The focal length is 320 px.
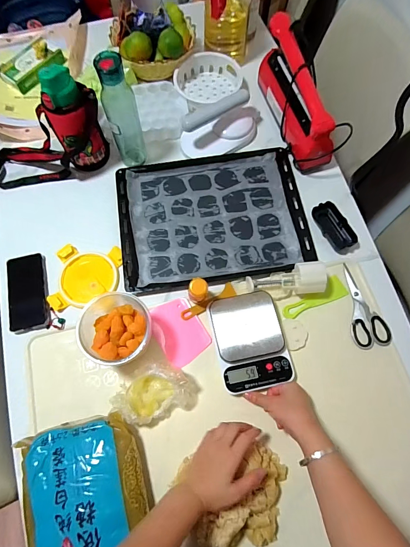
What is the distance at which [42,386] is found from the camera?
57.5cm

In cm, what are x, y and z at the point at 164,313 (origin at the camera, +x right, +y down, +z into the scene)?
(-8.1, 8.2, 62.5)

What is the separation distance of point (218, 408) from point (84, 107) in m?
0.634

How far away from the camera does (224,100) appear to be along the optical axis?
75.2 cm

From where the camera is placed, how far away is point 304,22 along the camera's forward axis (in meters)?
1.088

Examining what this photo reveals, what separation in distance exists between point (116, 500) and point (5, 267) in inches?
19.71

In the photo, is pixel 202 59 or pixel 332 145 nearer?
pixel 332 145

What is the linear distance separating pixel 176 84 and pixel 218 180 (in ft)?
0.891

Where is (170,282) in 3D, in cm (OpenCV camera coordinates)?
(-7.2, 2.2, 65.9)

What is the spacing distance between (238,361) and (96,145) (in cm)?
55.0

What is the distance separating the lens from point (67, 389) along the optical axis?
22.62 inches

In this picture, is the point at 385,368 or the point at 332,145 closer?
the point at 385,368

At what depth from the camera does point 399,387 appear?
58.3 centimetres

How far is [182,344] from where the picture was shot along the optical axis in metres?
0.607

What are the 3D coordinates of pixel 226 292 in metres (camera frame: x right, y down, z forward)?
(0.043, 0.041, 0.643)

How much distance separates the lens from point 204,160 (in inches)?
30.65

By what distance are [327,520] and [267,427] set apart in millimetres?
186

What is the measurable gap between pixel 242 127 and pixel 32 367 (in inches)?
27.20

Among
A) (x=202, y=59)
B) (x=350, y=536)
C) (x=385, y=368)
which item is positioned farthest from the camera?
(x=202, y=59)

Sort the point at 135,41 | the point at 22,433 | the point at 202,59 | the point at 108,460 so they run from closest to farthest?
the point at 108,460, the point at 22,433, the point at 135,41, the point at 202,59

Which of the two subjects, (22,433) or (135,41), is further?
(135,41)

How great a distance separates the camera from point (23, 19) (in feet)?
3.020

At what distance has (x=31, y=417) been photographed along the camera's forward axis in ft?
1.809
